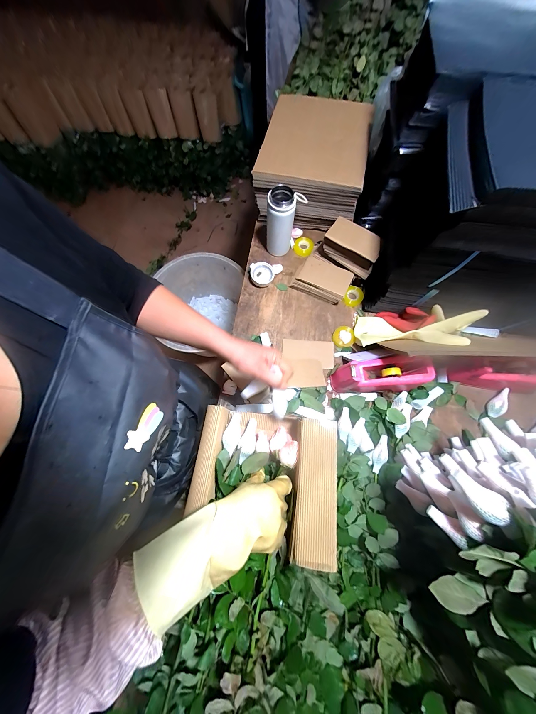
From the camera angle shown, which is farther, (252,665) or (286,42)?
(286,42)

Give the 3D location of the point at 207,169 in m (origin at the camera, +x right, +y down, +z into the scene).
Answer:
(-0.445, -1.375, 1.687)

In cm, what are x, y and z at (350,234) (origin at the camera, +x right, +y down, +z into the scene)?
(21.3, -31.6, 59.6)

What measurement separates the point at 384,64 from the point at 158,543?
1.610 m

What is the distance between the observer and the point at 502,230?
330 millimetres

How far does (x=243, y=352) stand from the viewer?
386 millimetres

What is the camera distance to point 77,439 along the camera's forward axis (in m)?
0.192

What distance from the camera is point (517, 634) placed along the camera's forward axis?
259mm

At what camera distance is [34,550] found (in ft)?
0.535

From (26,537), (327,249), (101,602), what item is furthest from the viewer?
(327,249)

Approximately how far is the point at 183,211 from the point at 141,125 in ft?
1.763

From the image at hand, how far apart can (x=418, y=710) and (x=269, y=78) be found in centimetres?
247.8

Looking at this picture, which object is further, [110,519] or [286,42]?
[286,42]

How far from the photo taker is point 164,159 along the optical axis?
169.2 centimetres

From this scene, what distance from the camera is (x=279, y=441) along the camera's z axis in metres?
0.424

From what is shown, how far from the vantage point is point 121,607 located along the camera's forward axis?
240 millimetres

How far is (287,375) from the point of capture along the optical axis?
0.398 metres

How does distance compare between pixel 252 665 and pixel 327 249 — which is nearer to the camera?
pixel 252 665

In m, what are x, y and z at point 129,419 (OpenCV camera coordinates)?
(-0.139, 0.063, 0.231)

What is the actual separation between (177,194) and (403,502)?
2.345 metres

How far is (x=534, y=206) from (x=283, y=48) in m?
1.647

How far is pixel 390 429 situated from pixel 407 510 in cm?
16.1

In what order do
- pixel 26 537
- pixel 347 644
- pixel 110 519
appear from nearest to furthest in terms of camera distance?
1. pixel 26 537
2. pixel 110 519
3. pixel 347 644
